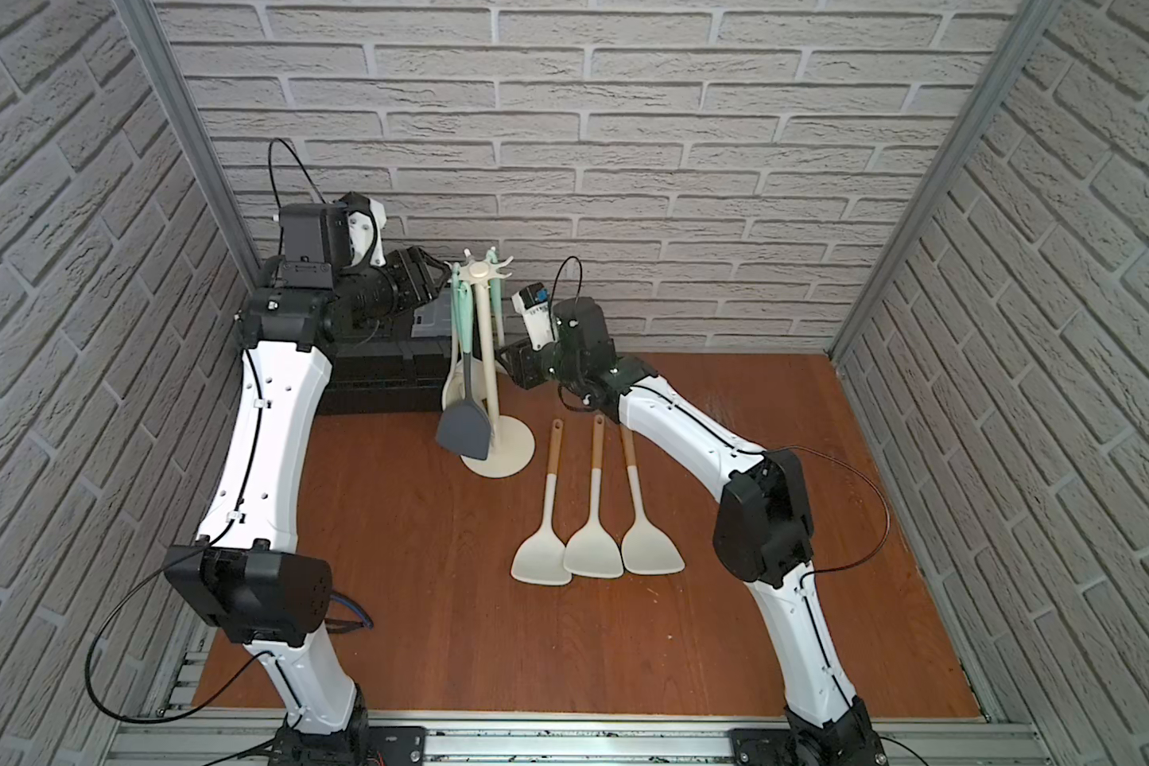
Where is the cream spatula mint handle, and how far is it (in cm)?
(495, 287), 83.0 cm
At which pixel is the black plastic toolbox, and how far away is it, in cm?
(382, 376), 102.6 cm
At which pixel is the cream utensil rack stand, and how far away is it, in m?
(512, 449), 1.066 m
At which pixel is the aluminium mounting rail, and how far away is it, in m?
(209, 760), 0.624 m
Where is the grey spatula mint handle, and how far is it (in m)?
(464, 428), 0.916 m
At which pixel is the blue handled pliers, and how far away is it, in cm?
(334, 625), 86.8 cm
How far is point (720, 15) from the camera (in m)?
0.784
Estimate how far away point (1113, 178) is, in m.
0.665
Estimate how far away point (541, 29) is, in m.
0.796
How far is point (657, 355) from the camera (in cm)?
124.1
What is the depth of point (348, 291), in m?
0.616
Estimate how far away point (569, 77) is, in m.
0.847
